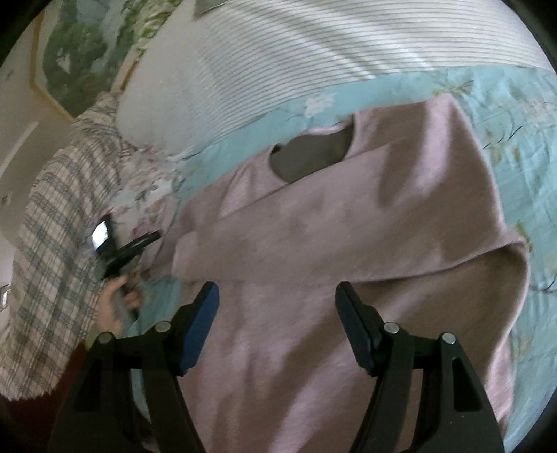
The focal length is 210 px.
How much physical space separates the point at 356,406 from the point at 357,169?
0.768 ft

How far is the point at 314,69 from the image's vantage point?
305 millimetres

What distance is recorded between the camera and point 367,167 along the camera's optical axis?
214 millimetres

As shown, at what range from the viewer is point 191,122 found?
0.479 meters

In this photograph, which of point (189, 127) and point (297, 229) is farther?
point (189, 127)

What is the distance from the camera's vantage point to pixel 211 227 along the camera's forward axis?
32.5cm

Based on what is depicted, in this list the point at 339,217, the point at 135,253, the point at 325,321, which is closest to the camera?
the point at 325,321

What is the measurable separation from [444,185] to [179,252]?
37.6 centimetres

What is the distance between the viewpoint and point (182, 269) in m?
0.307

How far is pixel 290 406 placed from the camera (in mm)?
143

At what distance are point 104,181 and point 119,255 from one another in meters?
0.475

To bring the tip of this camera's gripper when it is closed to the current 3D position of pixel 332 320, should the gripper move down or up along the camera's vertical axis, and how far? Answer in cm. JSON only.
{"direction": "down", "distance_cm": 4.3}

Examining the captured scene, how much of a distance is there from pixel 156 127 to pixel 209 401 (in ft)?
2.163

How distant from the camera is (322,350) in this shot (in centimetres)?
16.3

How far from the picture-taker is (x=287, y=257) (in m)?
0.228

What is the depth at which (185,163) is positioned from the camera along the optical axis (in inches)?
23.77

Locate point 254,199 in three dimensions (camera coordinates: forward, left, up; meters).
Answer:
(0.299, 0.030, 0.043)

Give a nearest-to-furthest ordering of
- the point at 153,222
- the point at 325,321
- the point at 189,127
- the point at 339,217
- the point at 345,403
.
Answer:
the point at 345,403, the point at 325,321, the point at 339,217, the point at 189,127, the point at 153,222

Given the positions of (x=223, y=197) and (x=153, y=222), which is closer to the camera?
(x=223, y=197)

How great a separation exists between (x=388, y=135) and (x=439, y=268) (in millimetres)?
167

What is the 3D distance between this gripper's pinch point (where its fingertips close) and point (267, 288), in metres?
0.104

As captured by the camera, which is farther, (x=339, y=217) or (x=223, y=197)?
(x=223, y=197)

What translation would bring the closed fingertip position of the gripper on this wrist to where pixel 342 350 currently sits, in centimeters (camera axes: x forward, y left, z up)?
(2.2, -5.3, -6.2)

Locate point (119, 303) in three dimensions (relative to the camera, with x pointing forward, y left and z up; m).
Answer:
(0.281, 0.268, -0.125)

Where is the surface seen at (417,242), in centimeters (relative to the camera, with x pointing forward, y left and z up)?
(15.2, -12.0, -1.0)

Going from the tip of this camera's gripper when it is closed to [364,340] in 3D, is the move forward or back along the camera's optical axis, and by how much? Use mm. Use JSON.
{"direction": "back", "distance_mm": 59}

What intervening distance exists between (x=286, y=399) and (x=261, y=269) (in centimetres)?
14.4
